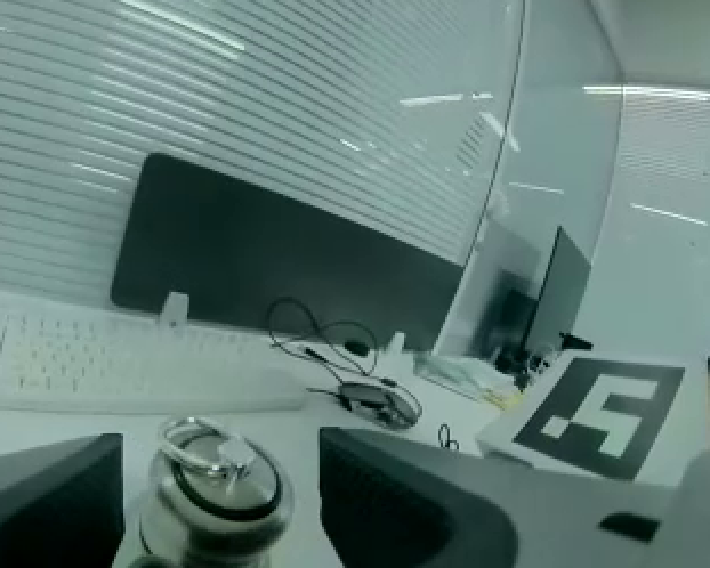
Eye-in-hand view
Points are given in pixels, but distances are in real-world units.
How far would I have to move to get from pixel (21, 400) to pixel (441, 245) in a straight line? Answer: 93.6 cm.
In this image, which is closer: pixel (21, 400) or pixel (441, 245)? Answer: Pixel (21, 400).
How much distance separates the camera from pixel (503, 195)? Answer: 105.4 cm.
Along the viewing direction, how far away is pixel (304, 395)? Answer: 44.4 cm.
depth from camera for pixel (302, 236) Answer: 59.9 cm.
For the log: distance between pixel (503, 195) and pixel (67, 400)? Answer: 114.1 cm.
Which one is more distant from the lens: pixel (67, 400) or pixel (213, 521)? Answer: Pixel (67, 400).
